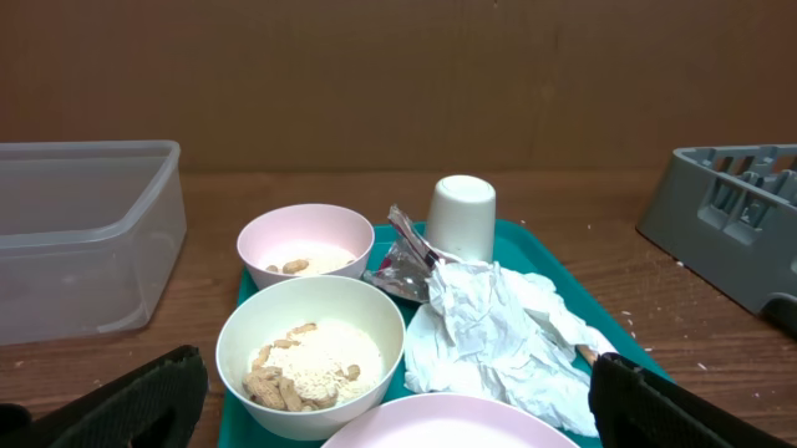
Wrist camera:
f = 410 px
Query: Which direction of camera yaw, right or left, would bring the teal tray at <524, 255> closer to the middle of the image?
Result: Right.
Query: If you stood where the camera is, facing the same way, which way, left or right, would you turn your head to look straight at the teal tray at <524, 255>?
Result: Right.
